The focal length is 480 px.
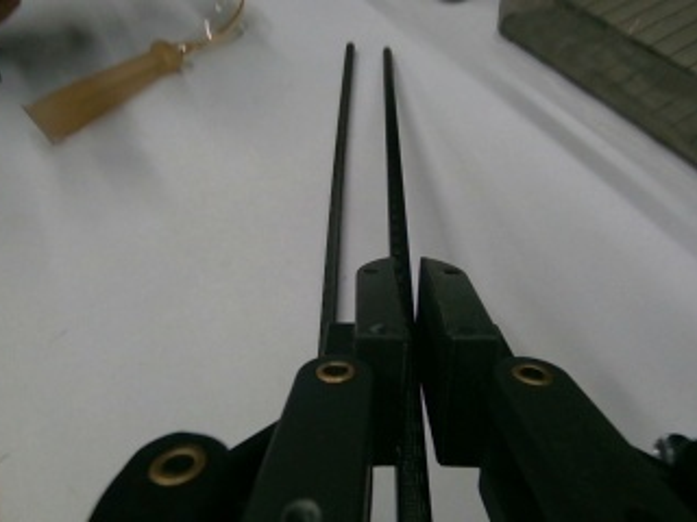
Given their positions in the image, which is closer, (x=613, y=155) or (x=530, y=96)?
(x=613, y=155)

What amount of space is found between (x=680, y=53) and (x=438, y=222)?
0.326 feet

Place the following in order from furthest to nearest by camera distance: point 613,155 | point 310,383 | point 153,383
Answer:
point 613,155
point 153,383
point 310,383

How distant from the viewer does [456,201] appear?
184 mm

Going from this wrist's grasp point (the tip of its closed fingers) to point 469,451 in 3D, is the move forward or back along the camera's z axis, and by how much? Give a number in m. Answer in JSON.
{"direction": "back", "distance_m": 0.037}

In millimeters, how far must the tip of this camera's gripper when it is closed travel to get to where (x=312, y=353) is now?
57

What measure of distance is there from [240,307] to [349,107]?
109 mm

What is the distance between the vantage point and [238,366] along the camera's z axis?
161 millimetres

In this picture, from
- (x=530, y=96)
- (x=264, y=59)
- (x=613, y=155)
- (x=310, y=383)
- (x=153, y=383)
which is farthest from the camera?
(x=264, y=59)

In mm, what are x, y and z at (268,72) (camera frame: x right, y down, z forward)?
(-41, -97, 245)

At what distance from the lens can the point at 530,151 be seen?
0.191 m

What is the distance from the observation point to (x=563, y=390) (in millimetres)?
63

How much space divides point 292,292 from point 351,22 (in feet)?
0.548

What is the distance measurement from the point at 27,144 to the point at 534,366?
0.267m

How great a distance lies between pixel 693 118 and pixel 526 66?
78 millimetres

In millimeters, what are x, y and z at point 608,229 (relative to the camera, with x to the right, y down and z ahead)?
(93, -11, 167)

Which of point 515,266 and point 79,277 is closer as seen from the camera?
point 515,266

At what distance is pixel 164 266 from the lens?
7.40 inches

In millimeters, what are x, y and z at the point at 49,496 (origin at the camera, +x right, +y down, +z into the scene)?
(-92, 73, 147)

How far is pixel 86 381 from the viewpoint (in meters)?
0.166

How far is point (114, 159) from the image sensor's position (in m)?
0.226

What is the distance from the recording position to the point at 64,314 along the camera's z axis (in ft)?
0.600

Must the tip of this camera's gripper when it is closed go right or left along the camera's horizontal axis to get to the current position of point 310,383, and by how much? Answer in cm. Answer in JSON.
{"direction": "left", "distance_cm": 1.7}

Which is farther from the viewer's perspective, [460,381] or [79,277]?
[79,277]

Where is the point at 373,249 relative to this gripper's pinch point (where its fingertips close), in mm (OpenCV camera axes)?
(-2, -11, 66)

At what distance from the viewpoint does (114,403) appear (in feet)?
0.526

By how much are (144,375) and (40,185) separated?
0.121m
